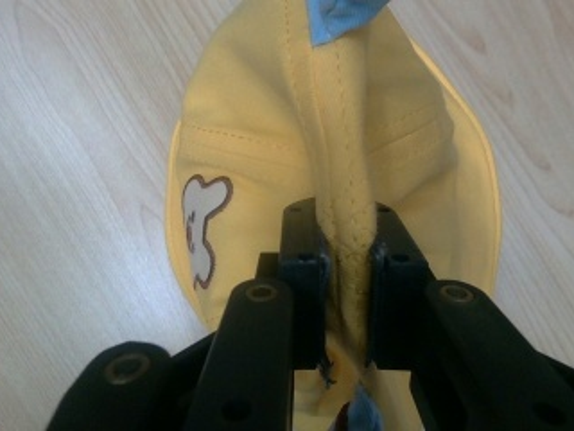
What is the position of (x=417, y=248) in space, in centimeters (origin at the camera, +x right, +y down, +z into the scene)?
(2.7, 0.7, 8.1)

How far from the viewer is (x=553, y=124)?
0.793ft

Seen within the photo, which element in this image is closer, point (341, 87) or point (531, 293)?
point (341, 87)

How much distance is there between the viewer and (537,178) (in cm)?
24.1

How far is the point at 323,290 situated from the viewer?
80 millimetres

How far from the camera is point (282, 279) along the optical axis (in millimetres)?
78

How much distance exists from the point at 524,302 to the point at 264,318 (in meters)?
0.238

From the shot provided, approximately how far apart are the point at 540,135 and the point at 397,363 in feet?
0.742

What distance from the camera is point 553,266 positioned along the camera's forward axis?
0.243 meters

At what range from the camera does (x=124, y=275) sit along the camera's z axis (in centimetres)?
22.1

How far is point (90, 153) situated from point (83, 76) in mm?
43

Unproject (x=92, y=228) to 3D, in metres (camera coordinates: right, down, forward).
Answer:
(-0.108, 0.007, 0.219)

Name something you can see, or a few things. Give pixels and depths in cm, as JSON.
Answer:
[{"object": "fabric", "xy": [347, 246], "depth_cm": 8.8}]

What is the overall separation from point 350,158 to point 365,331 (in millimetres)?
39

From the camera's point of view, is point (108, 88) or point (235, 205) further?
point (108, 88)

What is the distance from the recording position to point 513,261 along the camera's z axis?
9.47 inches

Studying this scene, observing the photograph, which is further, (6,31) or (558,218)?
(558,218)

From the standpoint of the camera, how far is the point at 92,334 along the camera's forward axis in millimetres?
219
